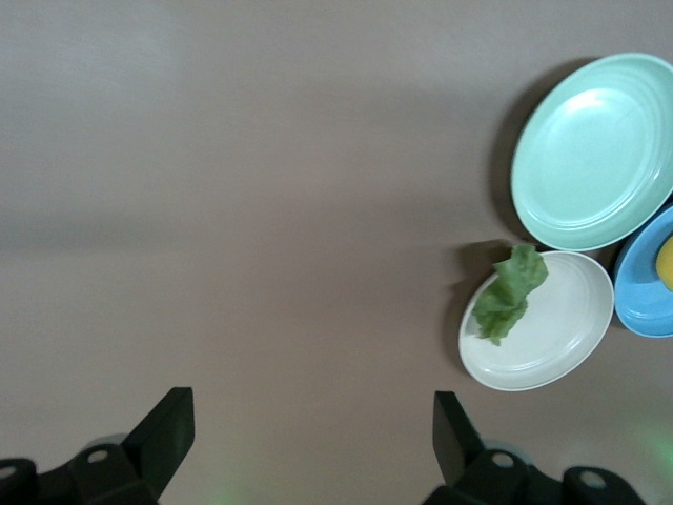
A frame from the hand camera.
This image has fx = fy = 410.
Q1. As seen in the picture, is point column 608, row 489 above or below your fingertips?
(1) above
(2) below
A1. (2)

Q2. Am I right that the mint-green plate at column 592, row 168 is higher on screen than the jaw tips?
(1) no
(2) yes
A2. (2)

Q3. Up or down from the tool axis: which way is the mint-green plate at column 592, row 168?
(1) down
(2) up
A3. (2)

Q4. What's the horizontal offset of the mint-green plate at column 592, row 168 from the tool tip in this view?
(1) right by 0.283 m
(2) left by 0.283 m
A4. (1)

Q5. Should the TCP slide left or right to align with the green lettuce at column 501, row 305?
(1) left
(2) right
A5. (2)

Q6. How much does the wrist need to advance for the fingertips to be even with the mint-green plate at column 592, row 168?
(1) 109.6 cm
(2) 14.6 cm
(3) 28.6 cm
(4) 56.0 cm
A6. (3)

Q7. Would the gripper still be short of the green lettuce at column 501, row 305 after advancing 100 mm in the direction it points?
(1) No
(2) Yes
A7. (2)

